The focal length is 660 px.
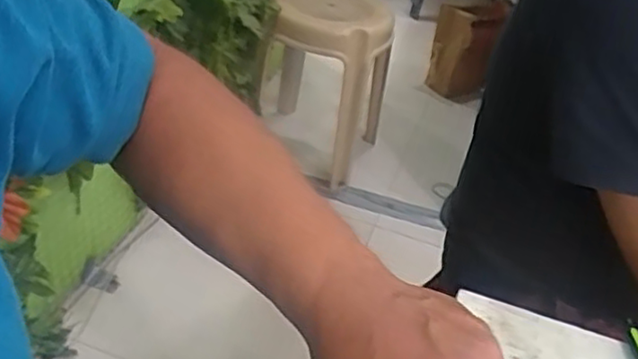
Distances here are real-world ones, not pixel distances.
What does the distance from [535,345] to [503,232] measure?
26.3 centimetres

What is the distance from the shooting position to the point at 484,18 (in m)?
2.298

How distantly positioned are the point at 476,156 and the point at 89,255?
1.058 m

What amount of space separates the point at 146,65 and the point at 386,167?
1629 mm

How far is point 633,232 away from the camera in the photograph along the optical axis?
0.498 metres

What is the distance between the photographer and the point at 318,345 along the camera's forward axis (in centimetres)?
34.3

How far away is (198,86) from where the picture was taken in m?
0.440

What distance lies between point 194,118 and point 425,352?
0.207 m

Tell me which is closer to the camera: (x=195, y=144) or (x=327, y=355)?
(x=327, y=355)

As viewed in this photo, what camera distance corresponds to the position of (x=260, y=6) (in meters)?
1.768

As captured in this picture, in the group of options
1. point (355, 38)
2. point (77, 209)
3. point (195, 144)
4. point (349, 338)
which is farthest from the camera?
point (355, 38)

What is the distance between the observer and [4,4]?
0.302 m

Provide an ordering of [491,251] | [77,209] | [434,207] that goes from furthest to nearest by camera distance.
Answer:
[434,207] > [77,209] > [491,251]

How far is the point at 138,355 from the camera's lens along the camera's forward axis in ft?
4.324

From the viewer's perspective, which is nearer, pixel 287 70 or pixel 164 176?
pixel 164 176

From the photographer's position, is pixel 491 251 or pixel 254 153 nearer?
pixel 254 153

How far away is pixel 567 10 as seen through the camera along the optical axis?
1.587 ft

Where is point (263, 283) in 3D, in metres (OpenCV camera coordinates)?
(-0.033, 0.061, 0.386)

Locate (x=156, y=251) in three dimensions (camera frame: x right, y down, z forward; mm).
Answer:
(-390, 173, 1589)

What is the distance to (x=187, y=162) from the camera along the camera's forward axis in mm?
413

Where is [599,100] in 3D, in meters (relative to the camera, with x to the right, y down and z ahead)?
(0.205, -0.058, 0.472)

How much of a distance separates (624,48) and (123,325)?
118.7 centimetres
